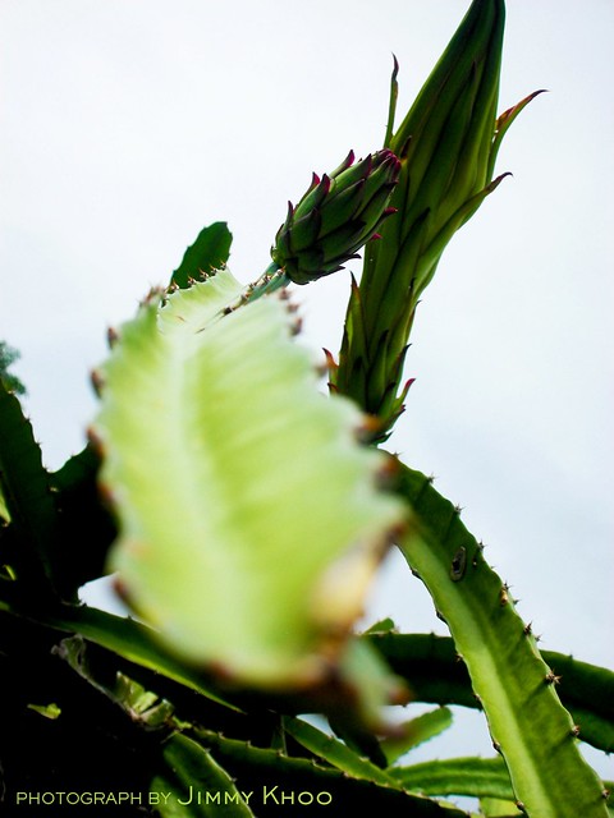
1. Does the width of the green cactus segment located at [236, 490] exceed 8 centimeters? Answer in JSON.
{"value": false}
